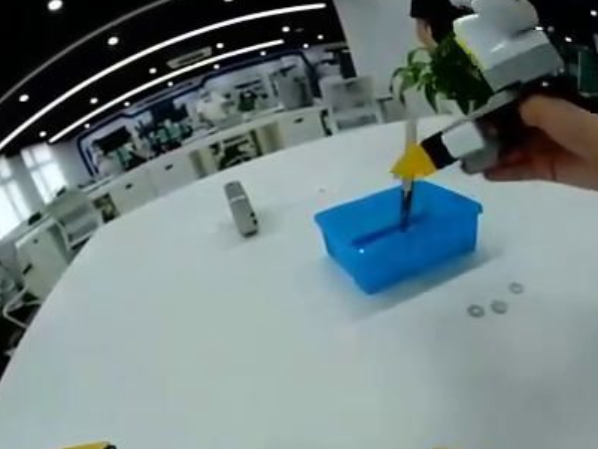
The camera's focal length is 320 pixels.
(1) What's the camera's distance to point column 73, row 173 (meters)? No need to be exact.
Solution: Somewhere near 4.82m.
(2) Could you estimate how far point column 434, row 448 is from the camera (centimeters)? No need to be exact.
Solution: Estimated at 15cm.
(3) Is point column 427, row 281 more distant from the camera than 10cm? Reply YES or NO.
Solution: YES
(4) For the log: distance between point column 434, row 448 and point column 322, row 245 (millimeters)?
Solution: Straight line: 297mm.
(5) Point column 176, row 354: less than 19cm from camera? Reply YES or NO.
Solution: NO
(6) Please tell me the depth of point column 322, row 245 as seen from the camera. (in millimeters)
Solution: Depth: 419mm.
